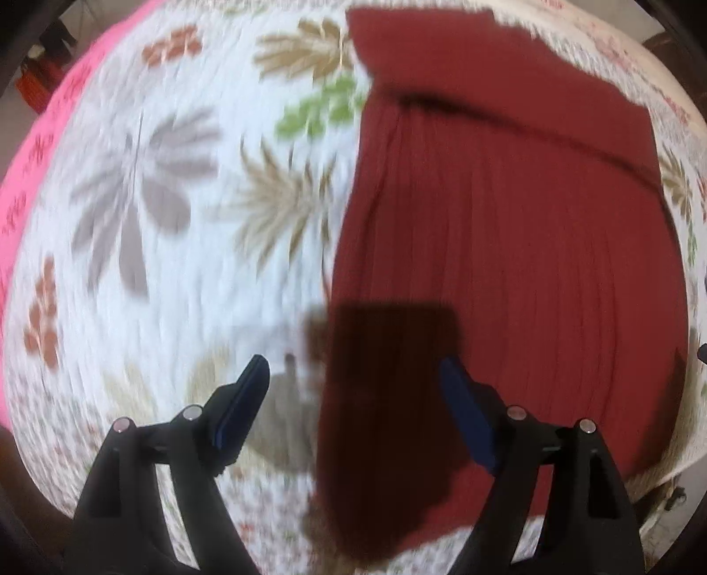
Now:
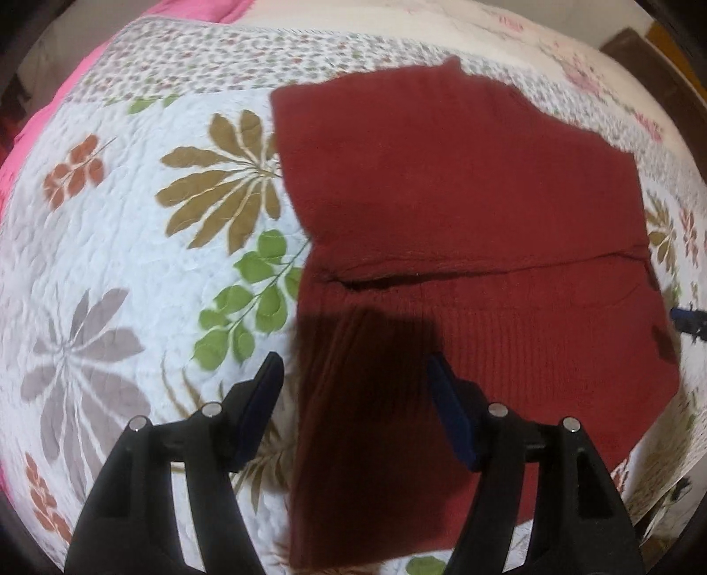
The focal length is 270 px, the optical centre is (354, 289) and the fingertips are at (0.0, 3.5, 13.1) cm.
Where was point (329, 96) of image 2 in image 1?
[390, 17]
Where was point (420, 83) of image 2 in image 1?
[458, 20]
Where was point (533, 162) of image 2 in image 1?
[545, 81]
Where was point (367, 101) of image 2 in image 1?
[417, 22]
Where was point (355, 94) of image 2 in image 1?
[409, 19]
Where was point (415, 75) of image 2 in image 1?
[456, 16]
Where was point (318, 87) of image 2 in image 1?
[381, 10]
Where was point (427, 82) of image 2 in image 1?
[464, 21]
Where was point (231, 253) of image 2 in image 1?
[315, 82]
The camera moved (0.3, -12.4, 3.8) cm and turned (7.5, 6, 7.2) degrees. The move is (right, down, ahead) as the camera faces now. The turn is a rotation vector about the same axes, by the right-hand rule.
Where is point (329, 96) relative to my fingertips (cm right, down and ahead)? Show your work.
Match in image 1: (390, 17)
Lens distortion: too large to triangulate
Estimated depth ≈ 18.4 cm
Right of the camera ≈ -2.1 cm
Down from the camera ≈ -16.2 cm
From the fingertips = (right, down, depth) - fingertips = (-2.1, -16.2, 18.4) - (0.0, 3.5, 13.1) = (-2.1, -19.7, 5.3) cm
Between the fingers? no
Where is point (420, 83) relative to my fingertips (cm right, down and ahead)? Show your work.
Match in image 1: (458, 20)
Lens distortion: too large to triangulate
Estimated depth ≈ 19.8 cm
Right of the camera ≈ 6.3 cm
Down from the camera ≈ -19.8 cm
From the fingertips = (right, down, depth) - fingertips = (6.3, -19.8, 19.8) - (0.0, 3.5, 13.1) = (6.3, -23.3, 6.7) cm
Between the fingers? no
